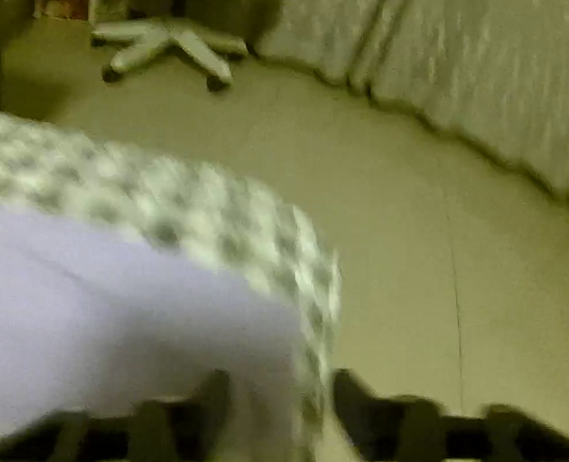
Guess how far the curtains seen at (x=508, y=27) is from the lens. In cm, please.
Maybe 130.0 centimetres.

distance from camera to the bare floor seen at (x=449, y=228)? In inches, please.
43.6 inches, roughly.

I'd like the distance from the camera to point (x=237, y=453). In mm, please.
Looks like 147 millimetres.

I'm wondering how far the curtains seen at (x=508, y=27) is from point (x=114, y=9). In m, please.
They're about 1.575 metres apart.

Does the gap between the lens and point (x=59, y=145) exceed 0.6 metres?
No.

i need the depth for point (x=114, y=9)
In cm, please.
159.7 centimetres or so.

